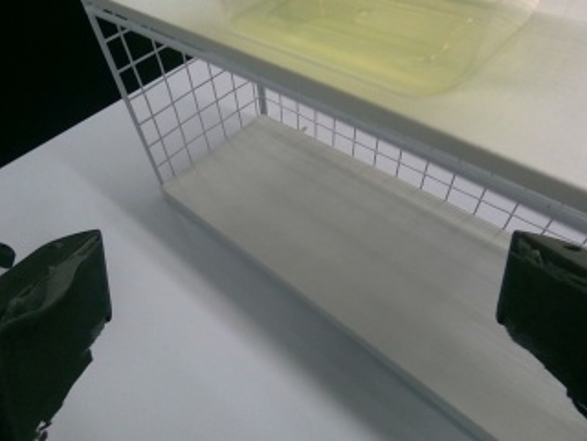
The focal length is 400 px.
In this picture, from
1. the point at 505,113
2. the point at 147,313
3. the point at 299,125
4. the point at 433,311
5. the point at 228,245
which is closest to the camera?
the point at 505,113

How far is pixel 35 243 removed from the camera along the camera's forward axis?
0.380 metres

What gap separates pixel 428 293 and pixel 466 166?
18.4 centimetres

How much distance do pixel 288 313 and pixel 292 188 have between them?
124mm

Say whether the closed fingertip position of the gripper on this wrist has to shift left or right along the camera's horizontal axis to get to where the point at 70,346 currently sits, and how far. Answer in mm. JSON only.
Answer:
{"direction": "left", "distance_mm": 42}

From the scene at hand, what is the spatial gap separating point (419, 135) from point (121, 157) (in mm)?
399

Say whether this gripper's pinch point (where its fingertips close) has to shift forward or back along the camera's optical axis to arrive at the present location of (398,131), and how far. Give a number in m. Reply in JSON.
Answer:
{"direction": "forward", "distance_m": 0.038}

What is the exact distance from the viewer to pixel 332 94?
16.2cm

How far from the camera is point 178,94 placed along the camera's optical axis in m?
0.522

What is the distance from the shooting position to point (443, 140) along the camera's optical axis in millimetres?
141

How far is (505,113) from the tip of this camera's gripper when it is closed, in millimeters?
91

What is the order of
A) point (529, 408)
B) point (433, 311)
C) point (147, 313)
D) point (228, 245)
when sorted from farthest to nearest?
1. point (228, 245)
2. point (147, 313)
3. point (433, 311)
4. point (529, 408)

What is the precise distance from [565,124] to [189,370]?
273 mm

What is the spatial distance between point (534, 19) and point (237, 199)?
26.3 cm

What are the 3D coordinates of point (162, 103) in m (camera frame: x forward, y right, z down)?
(0.514, -0.173, -0.154)

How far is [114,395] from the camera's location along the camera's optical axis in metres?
0.286

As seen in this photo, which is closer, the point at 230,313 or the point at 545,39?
the point at 545,39

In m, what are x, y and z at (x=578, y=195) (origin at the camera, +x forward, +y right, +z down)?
(0.121, 0.082, -0.007)

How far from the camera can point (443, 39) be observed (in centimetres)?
17.7

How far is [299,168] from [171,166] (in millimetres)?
132

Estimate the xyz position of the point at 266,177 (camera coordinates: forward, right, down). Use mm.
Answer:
(398, -27, -43)

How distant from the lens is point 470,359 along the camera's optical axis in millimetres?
276

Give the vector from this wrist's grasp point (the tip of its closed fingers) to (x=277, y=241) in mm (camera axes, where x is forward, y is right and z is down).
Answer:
(233, -15, 12)

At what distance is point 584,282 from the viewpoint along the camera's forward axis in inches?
2.85

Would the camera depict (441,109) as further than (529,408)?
No

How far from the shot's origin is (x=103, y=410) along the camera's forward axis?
0.280 meters

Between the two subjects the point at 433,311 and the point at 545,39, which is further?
the point at 433,311
